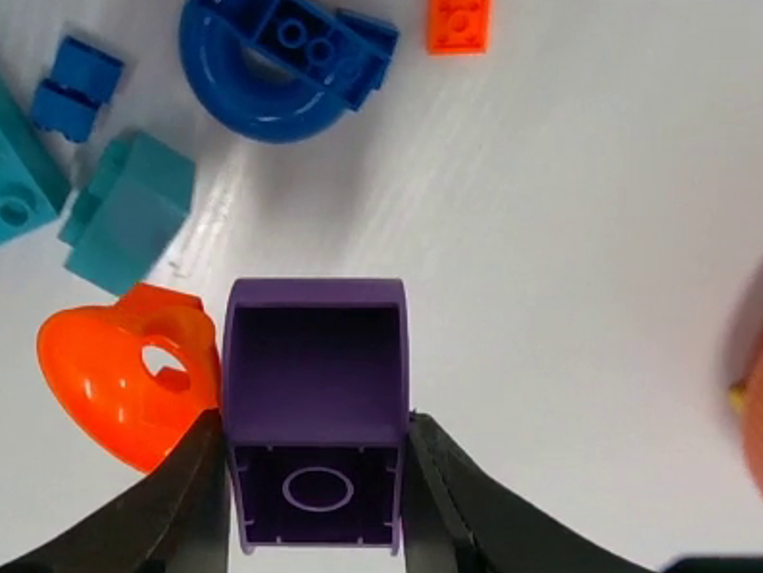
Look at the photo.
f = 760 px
Comparing the tiny orange square plate seen at 460,18 with the small cyan block seen at 127,210, the longer one in reality is the small cyan block.
compared to the tiny blue brick seen at 75,83, the tiny orange square plate seen at 460,18 is more to the right in this shot.
To reach the small cyan block seen at 127,210, the purple plastic brick seen at 316,354 would have to move horizontally in the image, toward the left.
For the purple plastic brick seen at 316,354 versus the tiny orange square plate seen at 460,18 in the camera frame, the vertical direction is down.
the purple plastic brick seen at 316,354 is the destination; in depth from the camera, the tiny orange square plate seen at 460,18 goes closer
